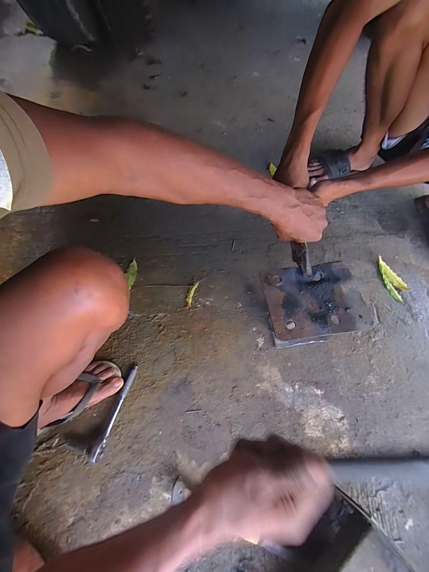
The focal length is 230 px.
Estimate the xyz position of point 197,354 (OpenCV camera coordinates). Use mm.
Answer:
(-41, 171, 575)

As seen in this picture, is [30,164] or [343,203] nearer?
[30,164]

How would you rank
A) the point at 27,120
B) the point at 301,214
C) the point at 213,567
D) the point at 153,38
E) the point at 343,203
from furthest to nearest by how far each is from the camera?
the point at 153,38 > the point at 343,203 > the point at 213,567 > the point at 301,214 > the point at 27,120

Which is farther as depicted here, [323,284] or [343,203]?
[343,203]

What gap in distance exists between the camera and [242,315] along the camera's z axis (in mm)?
614

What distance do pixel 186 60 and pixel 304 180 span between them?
1.04 m

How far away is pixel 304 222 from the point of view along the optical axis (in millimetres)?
375

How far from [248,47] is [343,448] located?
1.59 m

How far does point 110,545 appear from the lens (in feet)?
0.77

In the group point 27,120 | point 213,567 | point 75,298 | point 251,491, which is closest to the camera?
point 27,120

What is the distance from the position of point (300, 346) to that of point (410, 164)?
431 mm

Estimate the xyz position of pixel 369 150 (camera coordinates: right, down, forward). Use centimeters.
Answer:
(47.2, -41.3, 70.3)

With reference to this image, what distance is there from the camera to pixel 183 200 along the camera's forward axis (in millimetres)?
294

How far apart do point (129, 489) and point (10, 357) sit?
393 millimetres

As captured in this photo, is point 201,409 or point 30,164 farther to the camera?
point 201,409

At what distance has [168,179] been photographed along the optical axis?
0.839 feet

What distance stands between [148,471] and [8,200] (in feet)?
1.78

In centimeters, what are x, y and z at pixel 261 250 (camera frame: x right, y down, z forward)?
(14.2, -10.8, 69.6)

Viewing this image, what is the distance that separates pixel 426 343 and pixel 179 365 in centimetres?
63.5

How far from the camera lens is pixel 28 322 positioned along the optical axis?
0.24 metres

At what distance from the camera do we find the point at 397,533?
449mm

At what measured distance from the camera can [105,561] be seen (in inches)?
8.64

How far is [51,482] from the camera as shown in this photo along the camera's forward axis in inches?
18.27
